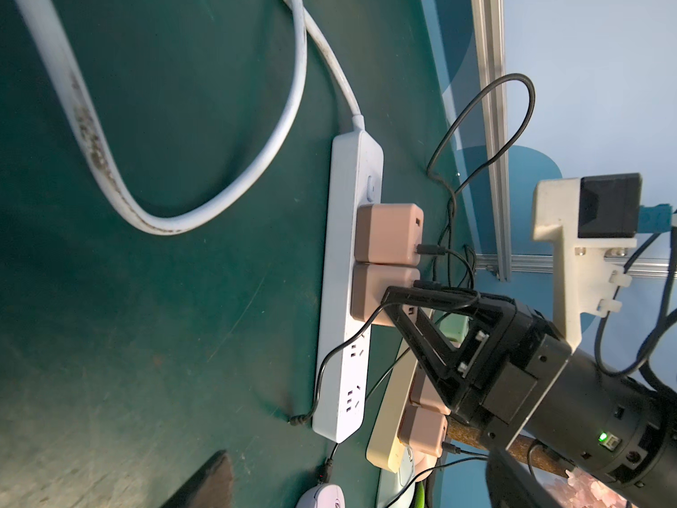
lateral and vertical gripper move to the white power strip at x=357, y=153: 0.1cm to the left; 6.8cm up
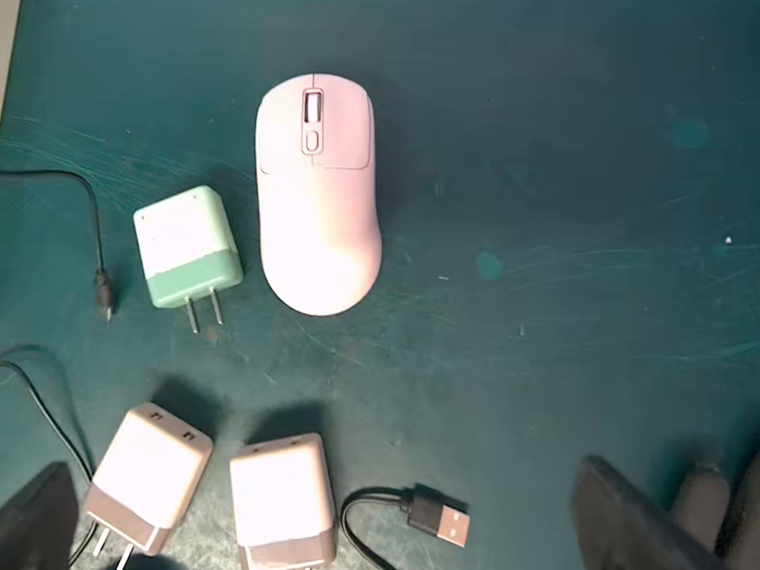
lateral and vertical gripper move to the pink mouse at x=315, y=114: 0.5cm to the left; 1.8cm up
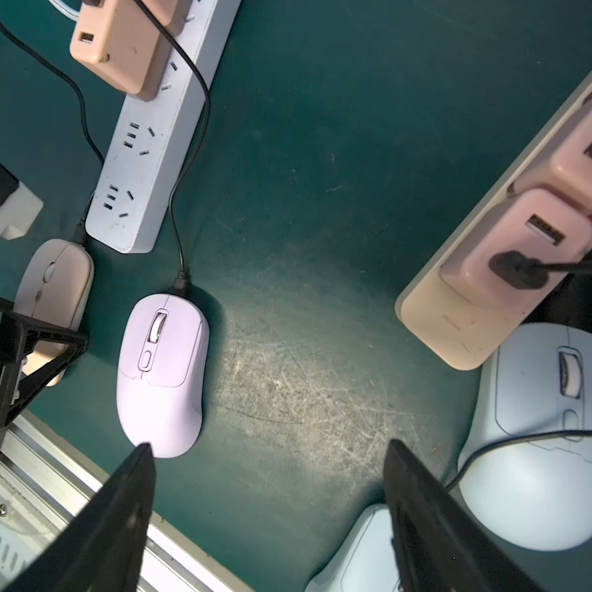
lateral and vertical gripper move to the white power strip at x=155, y=128: 7.8cm to the left; 7.3cm up
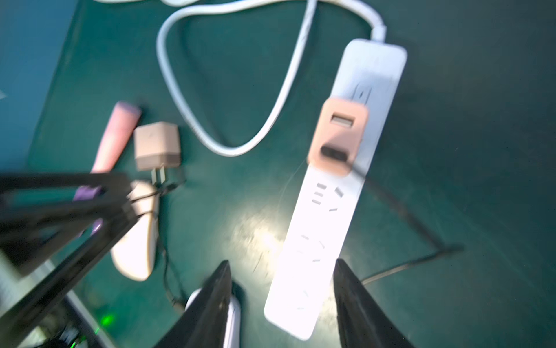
lateral and vertical gripper move to the white power strip at x=373, y=62: 6.6cm to the right; 8.6cm up
